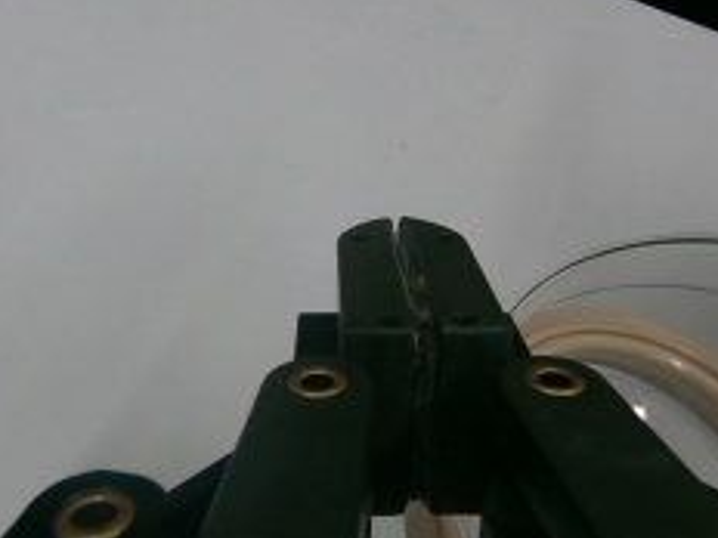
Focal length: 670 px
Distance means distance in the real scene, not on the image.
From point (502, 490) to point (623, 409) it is 1.8 centimeters.
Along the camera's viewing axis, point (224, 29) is 32.8 centimeters out.
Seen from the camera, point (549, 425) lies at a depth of 6.8 centimeters.
